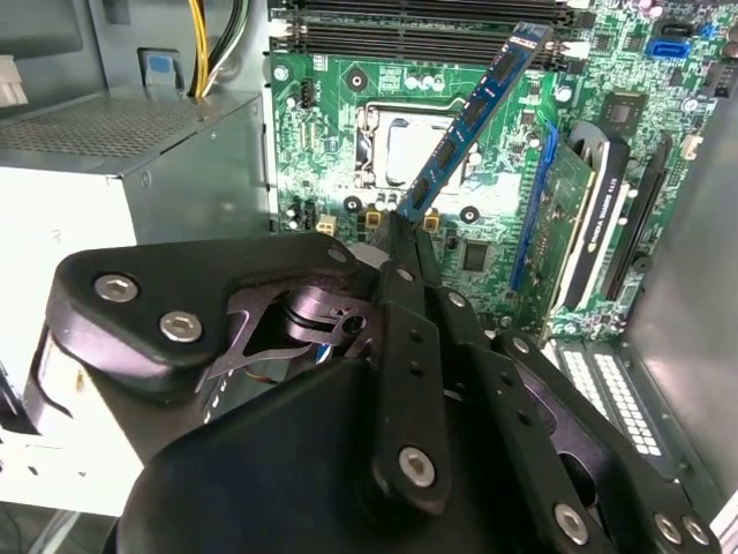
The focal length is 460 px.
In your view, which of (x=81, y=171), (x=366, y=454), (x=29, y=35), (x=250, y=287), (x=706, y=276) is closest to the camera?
(x=366, y=454)

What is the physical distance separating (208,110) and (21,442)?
18.1 cm

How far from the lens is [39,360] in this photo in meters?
0.077

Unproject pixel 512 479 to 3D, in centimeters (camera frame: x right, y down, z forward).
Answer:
(2.3, 3.2, 7.1)

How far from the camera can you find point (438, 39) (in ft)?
0.778

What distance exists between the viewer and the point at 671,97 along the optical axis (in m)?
0.241

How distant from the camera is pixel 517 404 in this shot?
0.283 feet

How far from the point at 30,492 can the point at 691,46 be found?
398mm

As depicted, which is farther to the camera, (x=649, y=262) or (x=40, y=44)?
(x=649, y=262)

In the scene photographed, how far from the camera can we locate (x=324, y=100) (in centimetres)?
26.3

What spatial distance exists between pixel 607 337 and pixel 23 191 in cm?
34.4

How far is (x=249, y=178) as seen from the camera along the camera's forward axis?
26.9 centimetres

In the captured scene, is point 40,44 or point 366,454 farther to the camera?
point 40,44

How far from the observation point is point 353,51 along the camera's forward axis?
0.245 metres

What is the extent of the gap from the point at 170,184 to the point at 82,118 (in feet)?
0.239

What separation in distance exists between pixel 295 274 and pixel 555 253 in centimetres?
17.2

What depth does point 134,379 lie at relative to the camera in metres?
0.070

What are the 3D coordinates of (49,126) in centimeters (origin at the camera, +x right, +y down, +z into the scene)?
(-13.6, -6.3, 19.3)

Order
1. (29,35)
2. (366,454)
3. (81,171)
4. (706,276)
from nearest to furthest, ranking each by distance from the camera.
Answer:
(366,454) → (81,171) → (29,35) → (706,276)

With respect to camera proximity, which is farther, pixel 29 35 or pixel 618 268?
pixel 618 268

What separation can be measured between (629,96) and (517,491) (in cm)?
24.6

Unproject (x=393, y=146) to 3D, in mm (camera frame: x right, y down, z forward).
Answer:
(15, -75, 267)

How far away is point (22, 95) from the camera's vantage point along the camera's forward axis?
0.202m
